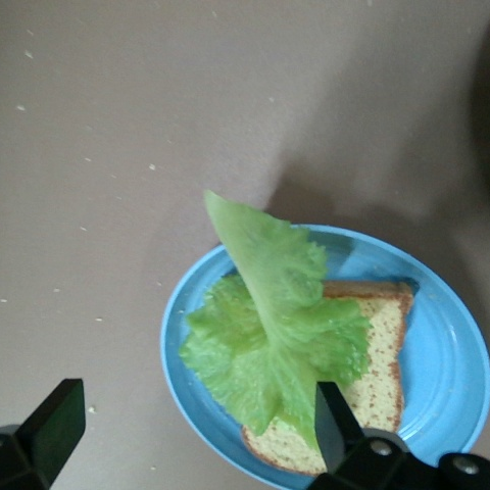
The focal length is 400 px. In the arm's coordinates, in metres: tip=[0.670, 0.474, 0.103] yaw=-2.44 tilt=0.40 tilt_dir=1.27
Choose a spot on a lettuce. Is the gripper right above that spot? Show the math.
Lettuce: at (266, 337)
Spot straight below the gripper: (244, 323)
Error right in the picture ≈ 0.013 m
Error up in the picture ≈ -0.005 m
Picture right, in the arm's axes = (cos(yaw), sin(yaw)) = (cos(-2.44), sin(-2.44)) = (-0.764, -0.645)
Picture up, in the arm's axes = (-sin(yaw), cos(yaw)) = (0.645, -0.764)
Move = error right × picture right + error up × picture up = 0.013 × (-0.764, -0.645) + (-0.005) × (0.645, -0.764) = (-0.013, -0.005) m
Goal = tip + move = (0.670, 0.474) + (-0.013, -0.005) = (0.657, 0.469) m
Distance to move = √((-0.013)² + (-0.005)²) = 0.014 m
Lined up (within 0.02 m)? 0.014 < 0.02, so yes
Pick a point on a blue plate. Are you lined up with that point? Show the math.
Blue plate: at (444, 356)
Spot straight below the gripper: (244, 323)
Error right in the picture ≈ 0.108 m
Error up in the picture ≈ -0.024 m
Picture right, in the arm's axes = (cos(yaw), sin(yaw)) = (cos(-2.44), sin(-2.44)) = (-0.764, -0.645)
Picture up, in the arm's axes = (-sin(yaw), cos(yaw)) = (0.645, -0.764)
Move = error right × picture right + error up × picture up = 0.108 × (-0.764, -0.645) + (-0.024) × (0.645, -0.764) = (-0.098, -0.051) m
Goal = tip + move = (0.670, 0.474) + (-0.098, -0.051) = (0.572, 0.423) m
Distance to move = √((-0.098)² + (-0.051)²) = 0.110 m
Lined up (within 0.02 m)? 0.110 ≥ 0.02, so no
